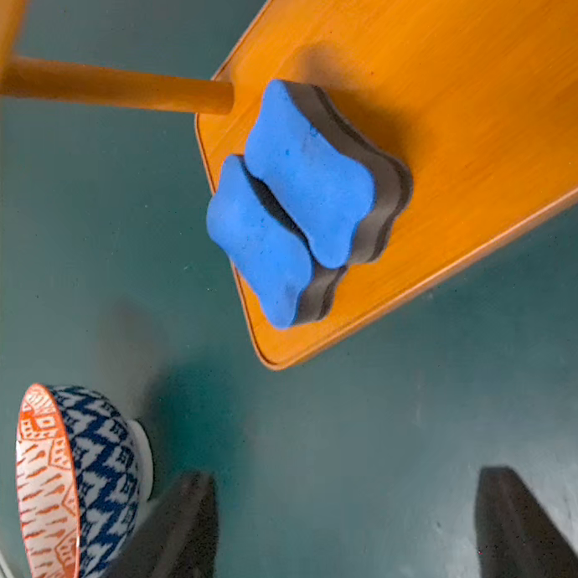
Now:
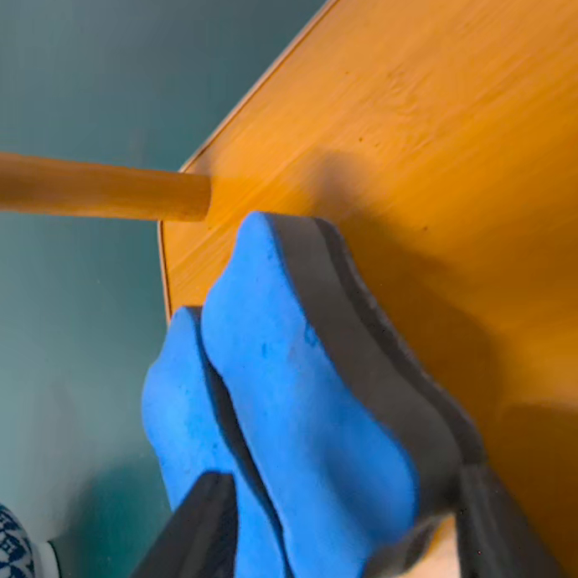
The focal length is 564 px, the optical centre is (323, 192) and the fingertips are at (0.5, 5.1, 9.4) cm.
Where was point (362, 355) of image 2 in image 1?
[343, 139]
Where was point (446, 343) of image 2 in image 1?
[384, 134]
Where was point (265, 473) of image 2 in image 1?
[296, 217]
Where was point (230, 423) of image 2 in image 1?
[271, 202]
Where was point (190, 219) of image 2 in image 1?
[221, 112]
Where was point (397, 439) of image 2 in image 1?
[364, 164]
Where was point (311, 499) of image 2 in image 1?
[322, 216]
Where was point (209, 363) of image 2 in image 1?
[253, 177]
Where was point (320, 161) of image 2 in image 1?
[306, 52]
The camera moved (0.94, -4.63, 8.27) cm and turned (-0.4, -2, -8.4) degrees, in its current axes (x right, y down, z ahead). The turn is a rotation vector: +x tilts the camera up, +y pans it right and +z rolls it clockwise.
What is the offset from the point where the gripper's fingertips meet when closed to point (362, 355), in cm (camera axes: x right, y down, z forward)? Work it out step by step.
In image 1: (343, 139)
Lens distortion: small, but non-square pixels can throw off triangulation
Estimated depth ≈ 10.8 cm
Right of the camera ≈ 0.7 cm
Down from the camera ≈ 2.9 cm
Offset = (right, down, depth) - fingertips = (0.7, 2.9, 10.8) - (0.5, 5.1, 9.4) = (0.2, -2.2, 1.4) cm
Between the fingers? no
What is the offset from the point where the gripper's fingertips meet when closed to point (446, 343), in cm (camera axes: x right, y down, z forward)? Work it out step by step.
In image 1: (384, 134)
Lens distortion: small, but non-square pixels can throw off triangulation
Estimated depth ≈ 11.7 cm
Right of the camera ≈ 2.5 cm
Down from the camera ≈ 2.9 cm
Offset = (right, down, depth) - fingertips = (2.5, 2.9, 11.7) - (0.5, 5.1, 9.4) = (2.0, -2.2, 2.3) cm
Between the fingers? no
